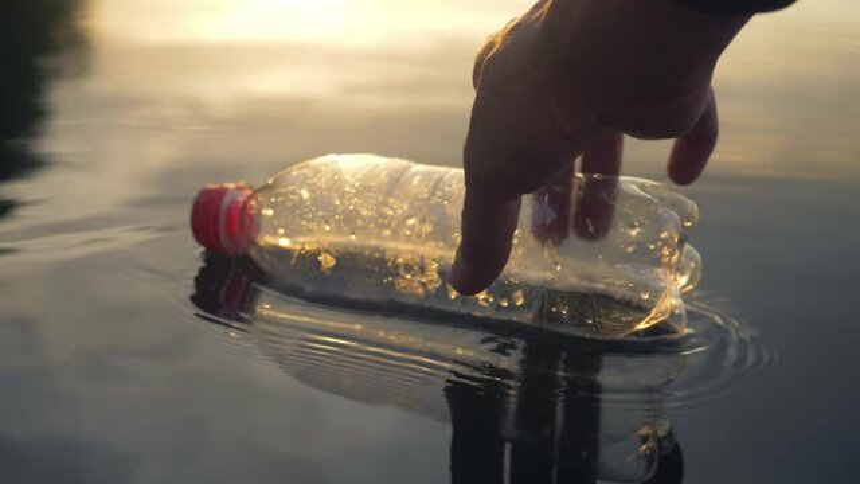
[request] For the point at 430,187 and the point at 43,312, which is farther from the camera?
[reply] The point at 430,187 is deeper.
[request] Give an estimate of the distance between the red bottle cap near 222,217 and the clear plastic bottle near 418,239.
[reply] Just about 8.8 centimeters.
[request] How much distance separates the camera from the clear plastic bottle near 418,239?
[reply] The clear plastic bottle near 418,239 sits about 68.9 centimeters away.
